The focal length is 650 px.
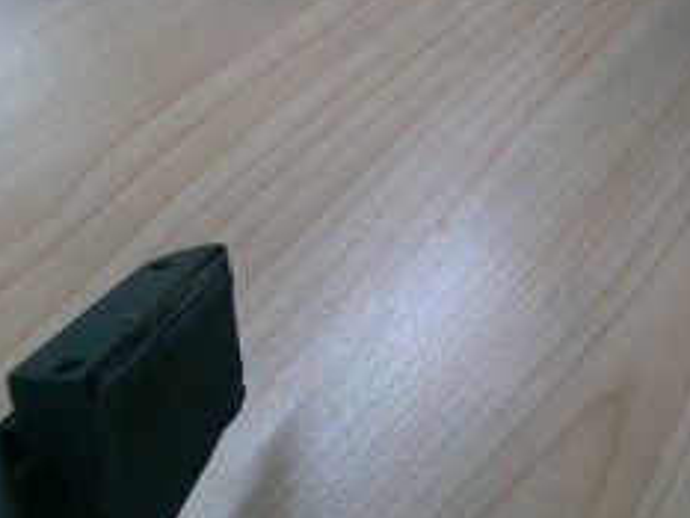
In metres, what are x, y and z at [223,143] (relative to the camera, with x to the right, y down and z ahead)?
(-0.029, -0.028, 0.167)

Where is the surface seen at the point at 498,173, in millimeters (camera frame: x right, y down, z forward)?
(39, -21, 158)

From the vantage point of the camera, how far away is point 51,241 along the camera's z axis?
154 mm

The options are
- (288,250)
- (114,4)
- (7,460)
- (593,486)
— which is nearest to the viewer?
(7,460)

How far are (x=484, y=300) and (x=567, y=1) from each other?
110 mm

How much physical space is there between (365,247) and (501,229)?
0.032 meters

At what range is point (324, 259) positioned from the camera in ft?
0.482

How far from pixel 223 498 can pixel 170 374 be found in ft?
0.155

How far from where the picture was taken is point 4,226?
15.7cm

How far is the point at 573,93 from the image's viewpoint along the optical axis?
0.171 m

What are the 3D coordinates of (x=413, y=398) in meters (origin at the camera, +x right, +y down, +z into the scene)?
(0.014, 0.028, 0.128)

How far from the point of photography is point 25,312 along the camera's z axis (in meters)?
0.145

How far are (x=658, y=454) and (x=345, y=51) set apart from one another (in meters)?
0.132

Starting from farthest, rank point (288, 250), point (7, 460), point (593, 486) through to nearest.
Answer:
point (288, 250) > point (593, 486) > point (7, 460)

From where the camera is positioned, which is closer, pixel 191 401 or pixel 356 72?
pixel 191 401

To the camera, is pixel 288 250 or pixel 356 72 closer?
pixel 288 250

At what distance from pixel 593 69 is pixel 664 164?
37 millimetres

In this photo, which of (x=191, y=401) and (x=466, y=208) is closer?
(x=191, y=401)

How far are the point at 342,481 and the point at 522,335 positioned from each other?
0.048m

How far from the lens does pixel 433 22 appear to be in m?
0.189

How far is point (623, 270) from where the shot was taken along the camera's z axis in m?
0.140

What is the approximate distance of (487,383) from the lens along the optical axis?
0.128 meters

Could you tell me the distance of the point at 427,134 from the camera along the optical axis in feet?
0.544
